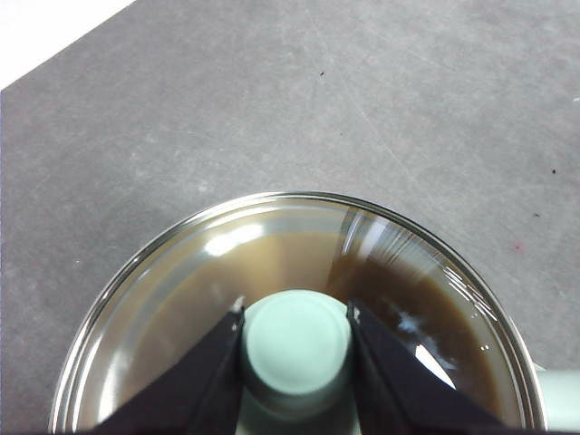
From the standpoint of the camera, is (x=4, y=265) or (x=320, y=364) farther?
(x=4, y=265)

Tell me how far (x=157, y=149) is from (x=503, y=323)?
1.120ft

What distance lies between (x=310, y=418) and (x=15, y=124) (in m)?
0.463

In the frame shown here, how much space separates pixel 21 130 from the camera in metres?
0.424

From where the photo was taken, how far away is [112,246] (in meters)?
0.342

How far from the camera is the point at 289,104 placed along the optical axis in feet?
1.391

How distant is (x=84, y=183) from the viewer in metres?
0.380

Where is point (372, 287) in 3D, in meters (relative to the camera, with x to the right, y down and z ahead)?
(0.031, 0.028, 0.168)

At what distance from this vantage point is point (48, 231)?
354 millimetres

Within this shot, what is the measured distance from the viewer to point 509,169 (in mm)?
365

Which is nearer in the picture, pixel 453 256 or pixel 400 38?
pixel 453 256

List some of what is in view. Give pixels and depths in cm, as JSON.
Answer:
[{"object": "lid", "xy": [182, 300], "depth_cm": 16.0}]

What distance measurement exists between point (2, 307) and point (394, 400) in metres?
0.346

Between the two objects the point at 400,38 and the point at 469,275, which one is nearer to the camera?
the point at 469,275

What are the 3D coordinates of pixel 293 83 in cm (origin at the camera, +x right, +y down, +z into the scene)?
(-0.4, -14.4, 44.1)

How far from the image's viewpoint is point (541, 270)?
1.026ft

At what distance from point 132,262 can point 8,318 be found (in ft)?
0.748

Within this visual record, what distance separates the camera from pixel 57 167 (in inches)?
15.45
